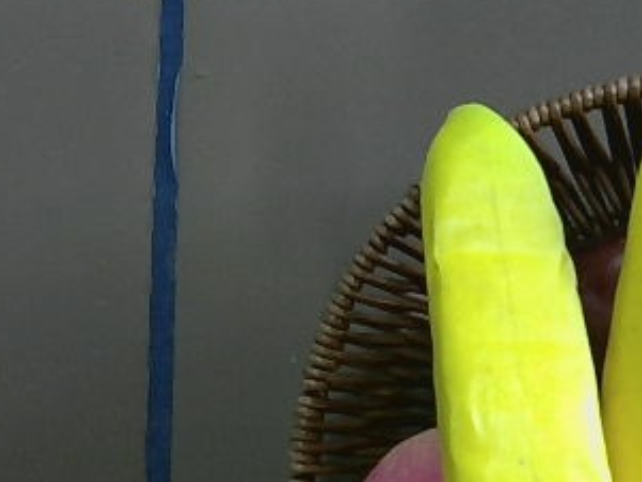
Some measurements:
Check whether the surface at (186, 56) lies at a greater depth than the surface at (387, 472). True or false?
True.
